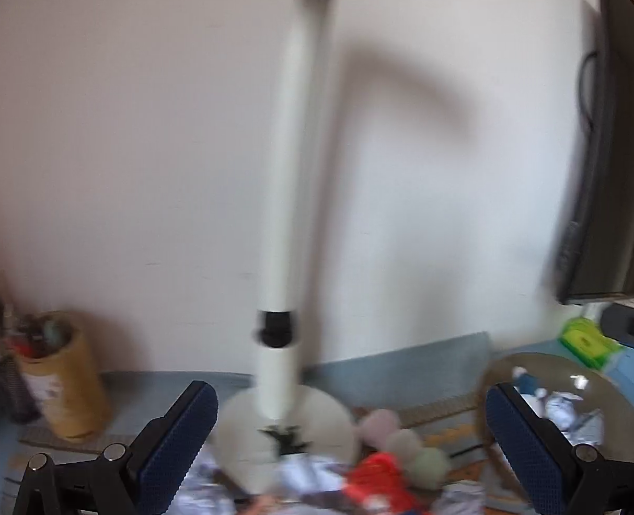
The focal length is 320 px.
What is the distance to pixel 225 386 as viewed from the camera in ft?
1.19

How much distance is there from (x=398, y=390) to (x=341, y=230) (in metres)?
0.21

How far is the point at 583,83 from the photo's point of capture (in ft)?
1.06

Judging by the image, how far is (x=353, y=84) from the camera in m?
0.29

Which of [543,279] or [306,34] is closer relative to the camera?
[306,34]

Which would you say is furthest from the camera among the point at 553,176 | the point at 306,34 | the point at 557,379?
the point at 553,176

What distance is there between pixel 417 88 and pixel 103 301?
0.41 metres

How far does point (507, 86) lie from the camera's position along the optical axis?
32.0 centimetres

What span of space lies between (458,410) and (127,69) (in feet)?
1.73

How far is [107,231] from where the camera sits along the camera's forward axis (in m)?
0.28

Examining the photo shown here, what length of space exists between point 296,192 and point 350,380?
26.1 cm

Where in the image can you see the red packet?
[387,499]

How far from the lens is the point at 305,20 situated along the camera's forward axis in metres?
0.19

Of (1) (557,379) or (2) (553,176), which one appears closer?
(1) (557,379)

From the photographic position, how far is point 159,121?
0.842ft

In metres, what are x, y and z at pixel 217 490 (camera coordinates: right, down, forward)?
(-0.089, 0.188, 0.208)

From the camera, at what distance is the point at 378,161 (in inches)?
12.91

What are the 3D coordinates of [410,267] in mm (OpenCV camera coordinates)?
(115, 11, 386)
